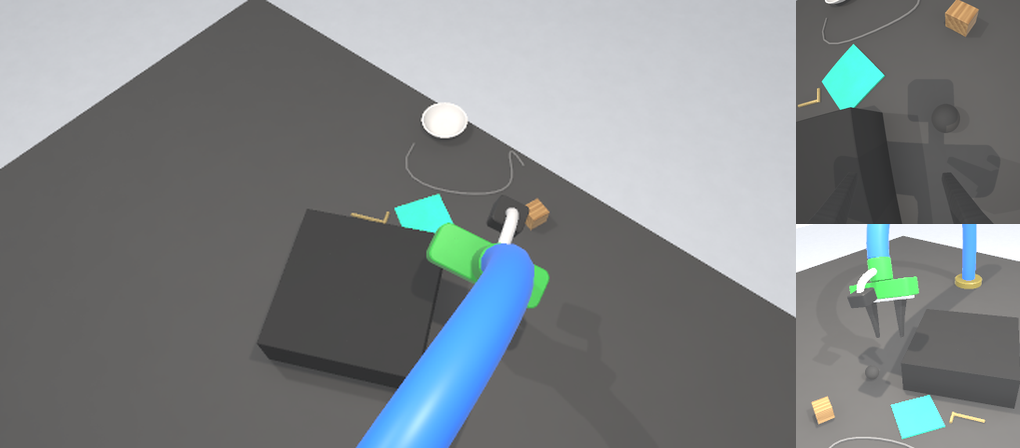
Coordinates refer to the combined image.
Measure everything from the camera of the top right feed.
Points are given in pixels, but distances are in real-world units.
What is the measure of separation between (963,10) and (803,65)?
0.931 feet

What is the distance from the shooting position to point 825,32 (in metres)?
0.23

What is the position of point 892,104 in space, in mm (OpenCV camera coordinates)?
(-20, -9, 186)

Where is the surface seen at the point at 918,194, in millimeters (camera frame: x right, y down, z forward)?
(14, 104, 170)

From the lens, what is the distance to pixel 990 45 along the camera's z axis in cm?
16.2

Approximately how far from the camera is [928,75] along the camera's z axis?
178mm

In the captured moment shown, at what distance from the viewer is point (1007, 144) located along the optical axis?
0.494 feet

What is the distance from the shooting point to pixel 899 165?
7.01 inches

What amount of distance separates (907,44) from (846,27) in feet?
0.39

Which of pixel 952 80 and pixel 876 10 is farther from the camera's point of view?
pixel 876 10

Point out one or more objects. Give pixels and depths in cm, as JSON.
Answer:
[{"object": "ball", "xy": [945, 118], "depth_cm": 14.0}, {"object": "hex key", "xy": [812, 101], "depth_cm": 21.2}, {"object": "tile", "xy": [852, 78], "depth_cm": 19.9}, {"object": "block", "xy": [961, 17], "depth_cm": 14.2}, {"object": "box", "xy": [822, 165], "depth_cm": 12.2}]

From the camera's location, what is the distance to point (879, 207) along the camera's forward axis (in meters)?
0.13

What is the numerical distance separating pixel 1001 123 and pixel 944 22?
0.15m

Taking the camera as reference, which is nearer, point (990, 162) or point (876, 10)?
point (990, 162)

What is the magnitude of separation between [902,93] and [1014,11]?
219 millimetres

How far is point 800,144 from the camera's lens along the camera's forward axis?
13.1cm

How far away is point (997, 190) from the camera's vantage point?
14.8 centimetres
